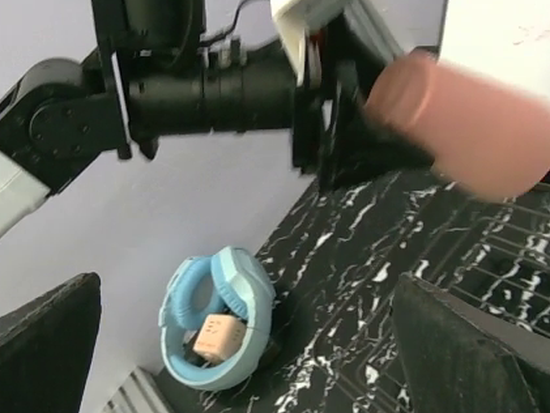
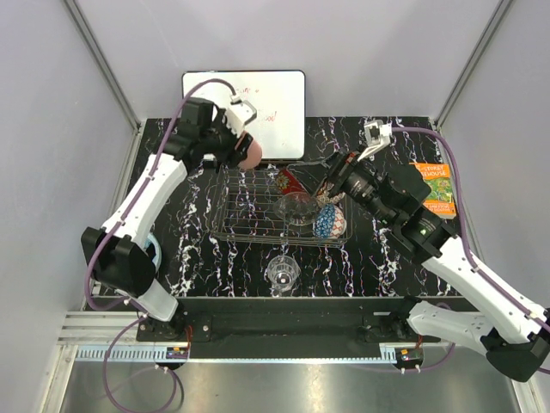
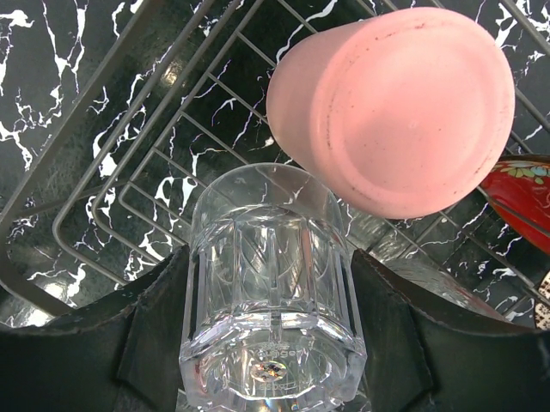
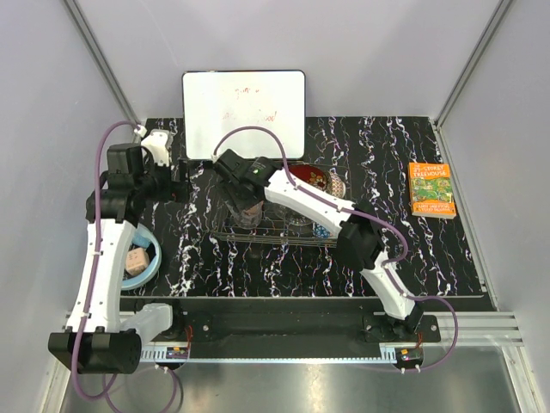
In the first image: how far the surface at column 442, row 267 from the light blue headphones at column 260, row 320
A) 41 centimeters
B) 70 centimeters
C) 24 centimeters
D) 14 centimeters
C)
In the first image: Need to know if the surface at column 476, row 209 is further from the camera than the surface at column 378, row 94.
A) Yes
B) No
A)
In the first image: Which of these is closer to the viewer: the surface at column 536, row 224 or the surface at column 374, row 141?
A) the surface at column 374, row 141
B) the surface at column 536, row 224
A)
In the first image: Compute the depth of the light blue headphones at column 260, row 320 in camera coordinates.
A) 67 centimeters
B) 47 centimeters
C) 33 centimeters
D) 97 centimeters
A)
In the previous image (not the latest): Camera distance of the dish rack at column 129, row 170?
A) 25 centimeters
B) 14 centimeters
A)
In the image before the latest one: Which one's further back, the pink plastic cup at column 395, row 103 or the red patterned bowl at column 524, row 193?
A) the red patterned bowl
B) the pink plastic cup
A)
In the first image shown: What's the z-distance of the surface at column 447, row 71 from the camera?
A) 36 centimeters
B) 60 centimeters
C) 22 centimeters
A)
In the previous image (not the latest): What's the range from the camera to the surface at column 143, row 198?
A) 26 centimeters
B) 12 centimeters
A)
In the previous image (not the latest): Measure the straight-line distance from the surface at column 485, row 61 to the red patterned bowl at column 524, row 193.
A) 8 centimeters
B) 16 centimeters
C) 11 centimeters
B)
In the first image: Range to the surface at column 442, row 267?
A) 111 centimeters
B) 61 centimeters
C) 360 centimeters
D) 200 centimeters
B)
